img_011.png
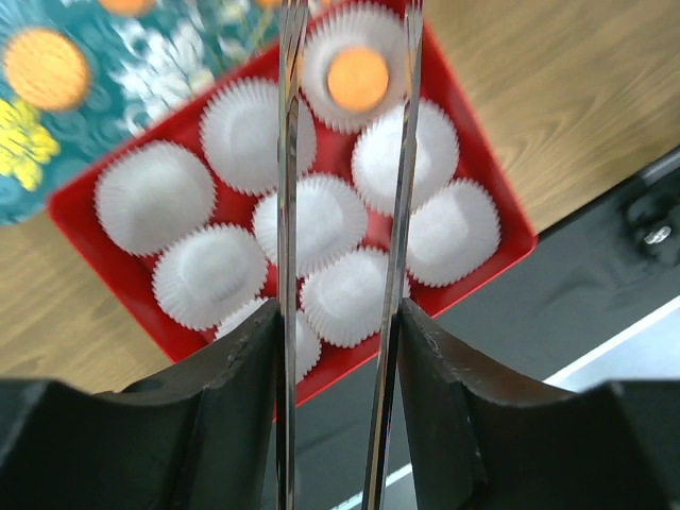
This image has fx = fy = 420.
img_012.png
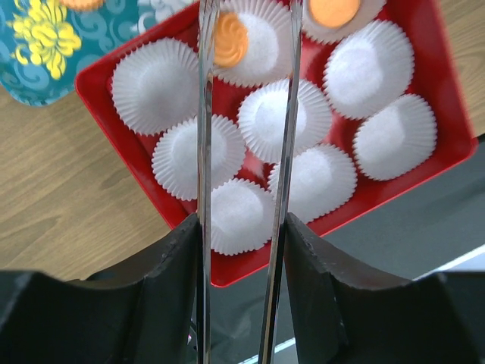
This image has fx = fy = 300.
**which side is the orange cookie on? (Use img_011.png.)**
left

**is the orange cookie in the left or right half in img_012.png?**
right

